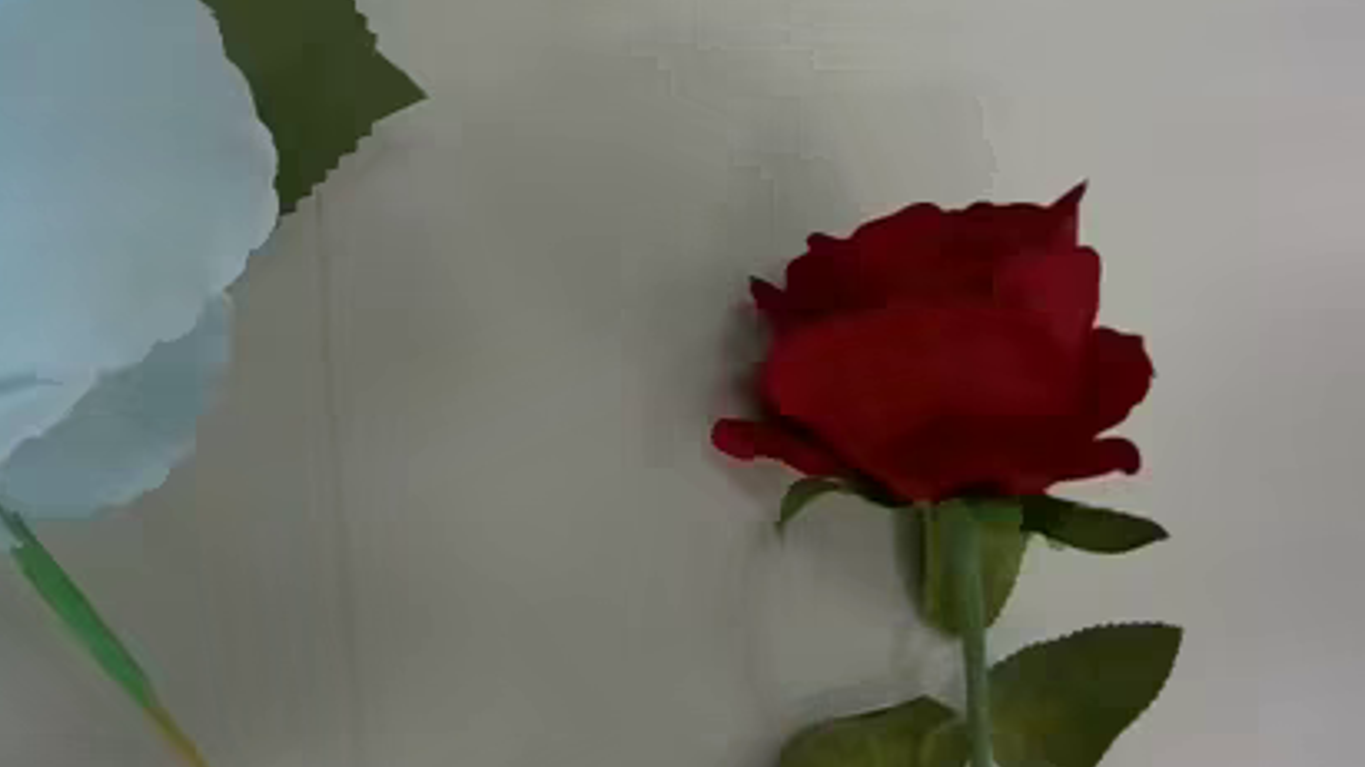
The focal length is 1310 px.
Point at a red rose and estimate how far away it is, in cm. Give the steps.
Position in the image: (918, 350)
Edge pixels: (758, 375), (1120, 333)
Size in pixels = sqrt((1120 - 758)^2 + (375 - 333)^2) = 364 px
Real size: about 7.9 cm
Distance from the camera = focal length * real size / size in pixels = 1310 * 7.9 / 364 = 28.4 cm
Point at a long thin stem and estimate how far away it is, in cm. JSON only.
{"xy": [964, 542], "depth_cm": 31.1}
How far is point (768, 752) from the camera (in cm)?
30.3
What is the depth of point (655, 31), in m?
0.304
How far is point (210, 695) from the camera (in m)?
0.247
